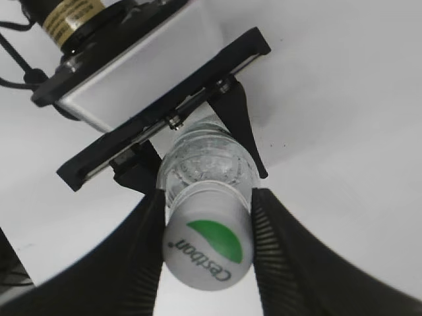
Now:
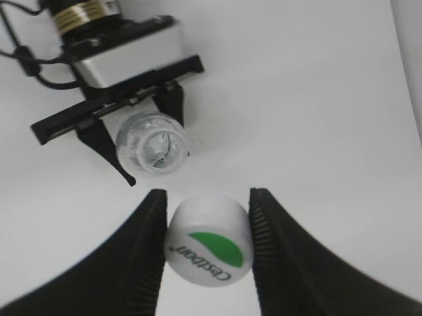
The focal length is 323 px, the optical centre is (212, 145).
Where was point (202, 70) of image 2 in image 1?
[268, 50]
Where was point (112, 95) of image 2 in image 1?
[142, 121]
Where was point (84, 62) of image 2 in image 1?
[65, 101]
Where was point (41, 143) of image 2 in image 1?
[74, 190]
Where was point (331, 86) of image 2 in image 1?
out of view
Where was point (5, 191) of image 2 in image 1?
[65, 232]
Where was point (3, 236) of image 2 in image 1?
hidden
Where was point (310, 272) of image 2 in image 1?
on the gripper
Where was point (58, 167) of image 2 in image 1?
[114, 198]
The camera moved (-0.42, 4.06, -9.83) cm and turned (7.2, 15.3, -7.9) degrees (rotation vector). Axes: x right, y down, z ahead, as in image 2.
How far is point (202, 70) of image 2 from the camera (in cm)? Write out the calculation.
Match in image 1: (268, 50)
Lens distortion: small
With the camera's turn undone = (268, 50) rotated by (-7.2, -15.3, 7.9) degrees = (190, 96)
Shift in y = 96 - 70 = 26 px
Pixels from centre = 96 - 145 = -49 px
Depth = (focal length · move down - pixels from centre · move ahead) / shift = (323 · 4.06 - (-49) · (-9.83)) / 26 = (1311.38 - 481.67) / 26 = 829.71 / 26 = 31.9 cm
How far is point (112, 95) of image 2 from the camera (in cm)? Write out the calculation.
Match in image 1: (142, 121)
Lens distortion: small
With the camera's turn undone = (142, 121) rotated by (-7.2, -15.3, 7.9) degrees = (46, 145)
Shift in x = 46 - 112 = -66 px
Pixels from centre = 46 - 212 = -166 px
Depth = (focal length · move right - pixels from centre · move ahead) / shift = (323 · (-0.42) - (-166) · (-9.83)) / (-66) = (-135.66 - 1631.78) / (-66) = -1767.44 / (-66) = 26.8 cm
